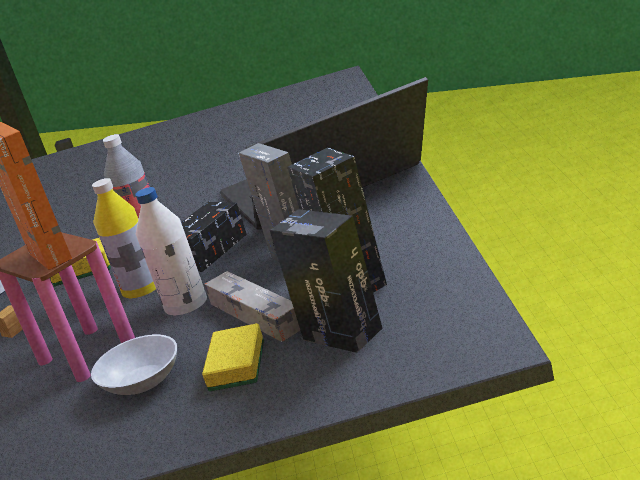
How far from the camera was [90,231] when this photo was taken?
1.905 meters

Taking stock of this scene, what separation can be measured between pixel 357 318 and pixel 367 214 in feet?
0.556

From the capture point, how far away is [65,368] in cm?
144.2

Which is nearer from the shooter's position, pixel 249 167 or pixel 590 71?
pixel 249 167

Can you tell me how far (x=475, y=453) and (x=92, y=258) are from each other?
1161 millimetres

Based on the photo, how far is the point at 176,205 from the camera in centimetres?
191.2

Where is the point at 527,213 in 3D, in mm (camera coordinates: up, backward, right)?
(86, -3177, 677)

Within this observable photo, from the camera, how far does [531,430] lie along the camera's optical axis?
87.68 inches

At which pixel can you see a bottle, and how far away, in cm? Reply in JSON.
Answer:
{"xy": [168, 256], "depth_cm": 145.7}

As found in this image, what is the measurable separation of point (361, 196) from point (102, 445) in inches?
18.84

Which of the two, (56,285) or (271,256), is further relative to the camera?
(56,285)

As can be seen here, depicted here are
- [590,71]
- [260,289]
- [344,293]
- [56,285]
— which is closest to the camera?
[344,293]

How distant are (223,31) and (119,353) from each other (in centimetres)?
356.6

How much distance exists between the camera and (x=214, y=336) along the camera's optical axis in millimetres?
1353

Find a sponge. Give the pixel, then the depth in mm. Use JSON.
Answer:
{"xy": [233, 357], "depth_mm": 1291}

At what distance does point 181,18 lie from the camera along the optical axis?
4.802 metres

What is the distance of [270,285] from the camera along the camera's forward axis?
151.1 centimetres

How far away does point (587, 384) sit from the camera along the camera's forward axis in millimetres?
2323

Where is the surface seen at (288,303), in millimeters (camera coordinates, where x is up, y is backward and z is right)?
(-89, -1365, -44)
